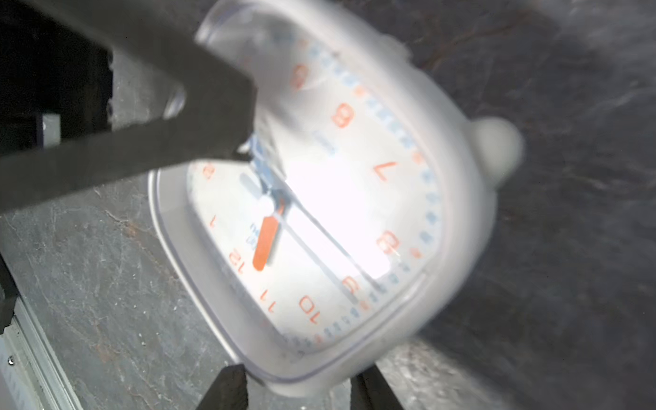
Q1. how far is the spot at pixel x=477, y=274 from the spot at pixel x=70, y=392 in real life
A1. roughly 32.3 centimeters

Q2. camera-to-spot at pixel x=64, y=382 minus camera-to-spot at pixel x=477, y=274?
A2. roughly 14.2 centimeters

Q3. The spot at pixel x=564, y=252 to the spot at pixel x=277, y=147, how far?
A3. roughly 8.4 centimeters

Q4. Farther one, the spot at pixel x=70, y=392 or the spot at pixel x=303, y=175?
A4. the spot at pixel x=70, y=392

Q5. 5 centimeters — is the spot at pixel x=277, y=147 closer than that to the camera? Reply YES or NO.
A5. NO

